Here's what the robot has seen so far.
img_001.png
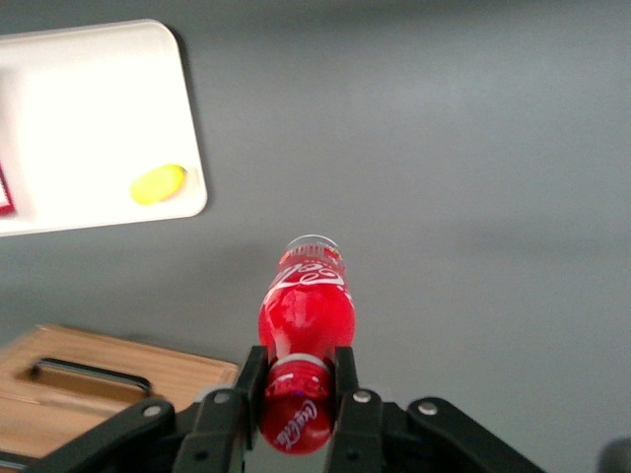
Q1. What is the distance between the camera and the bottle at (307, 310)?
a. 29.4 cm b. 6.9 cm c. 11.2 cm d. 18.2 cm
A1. d.

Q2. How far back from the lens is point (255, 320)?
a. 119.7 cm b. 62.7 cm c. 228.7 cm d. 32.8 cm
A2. b.

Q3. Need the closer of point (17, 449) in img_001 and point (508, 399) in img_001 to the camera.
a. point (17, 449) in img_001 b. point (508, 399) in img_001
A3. a.

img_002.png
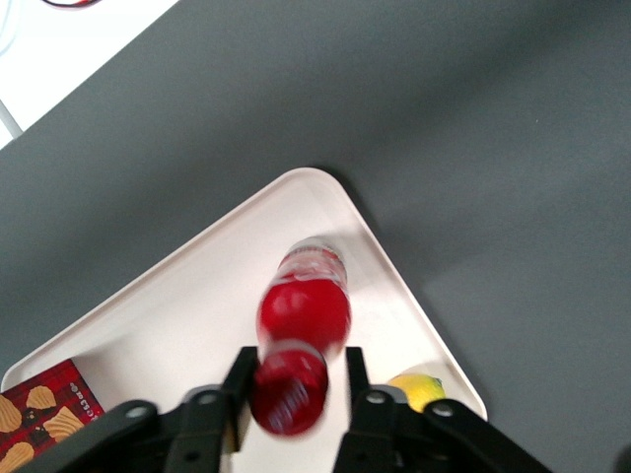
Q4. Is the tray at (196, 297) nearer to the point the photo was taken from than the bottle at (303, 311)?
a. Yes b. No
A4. b.

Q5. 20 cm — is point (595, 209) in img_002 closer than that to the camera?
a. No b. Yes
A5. a.

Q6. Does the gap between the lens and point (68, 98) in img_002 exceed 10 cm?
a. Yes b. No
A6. a.

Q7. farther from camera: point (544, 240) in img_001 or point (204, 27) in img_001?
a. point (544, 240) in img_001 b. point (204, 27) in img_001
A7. a.

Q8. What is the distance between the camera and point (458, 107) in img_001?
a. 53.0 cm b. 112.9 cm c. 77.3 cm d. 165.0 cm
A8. a.

